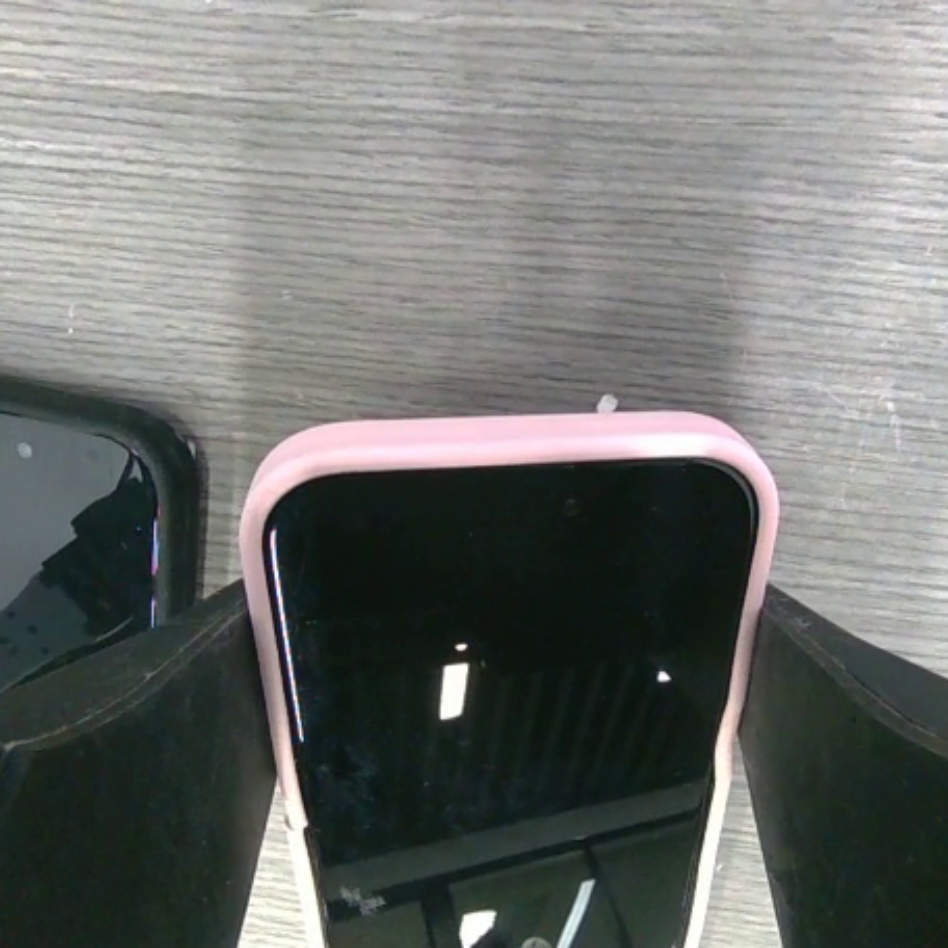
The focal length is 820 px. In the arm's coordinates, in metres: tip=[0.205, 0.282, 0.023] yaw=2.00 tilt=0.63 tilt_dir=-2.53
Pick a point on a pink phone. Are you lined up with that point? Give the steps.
Pink phone: at (508, 622)
Spot straight below the gripper: (512, 596)
Offset right in the picture ≈ 0.004 m
Offset up in the picture ≈ 0.008 m (as if seen from straight overhead; perspective puts the point's pixel below the landing spot)
Picture right, in the arm's axes = (cos(yaw), sin(yaw)) = (cos(2.00), sin(2.00)) = (-0.416, 0.909)
Picture up, in the arm's axes = (-sin(yaw), cos(yaw)) = (-0.909, -0.416)
Move = offset right × picture right + offset up × picture up = 0.004 × (-0.416, 0.909) + 0.008 × (-0.909, -0.416) = (-0.009, 0.000) m
New position = tip + move = (0.205, 0.282) + (-0.009, 0.000) = (0.196, 0.282) m
Length of the move = √((-0.009)² + 0.000²) = 0.009 m
Lined up (within 0.02 m)? 0.009 < 0.02, so yes
